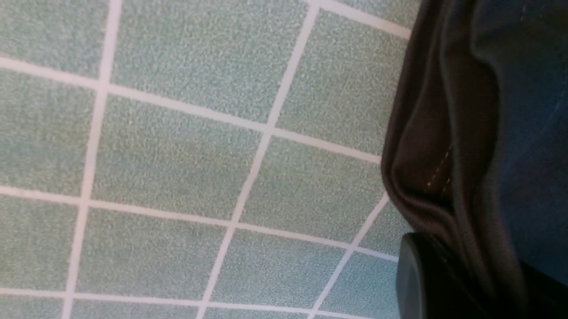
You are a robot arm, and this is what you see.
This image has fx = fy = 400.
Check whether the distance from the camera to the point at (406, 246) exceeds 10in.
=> No.
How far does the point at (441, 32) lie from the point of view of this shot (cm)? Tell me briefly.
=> Measured from the camera, the point at (441, 32) is 10.7cm away.
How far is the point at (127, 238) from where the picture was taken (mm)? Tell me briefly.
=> The distance from the camera to the point at (127, 238) is 132mm.
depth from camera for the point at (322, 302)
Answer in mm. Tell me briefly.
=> The point at (322, 302) has a depth from the camera of 168mm.
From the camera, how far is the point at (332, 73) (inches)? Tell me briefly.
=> The distance between the lens and the point at (332, 73) is 4.7in.
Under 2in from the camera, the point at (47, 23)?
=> No.
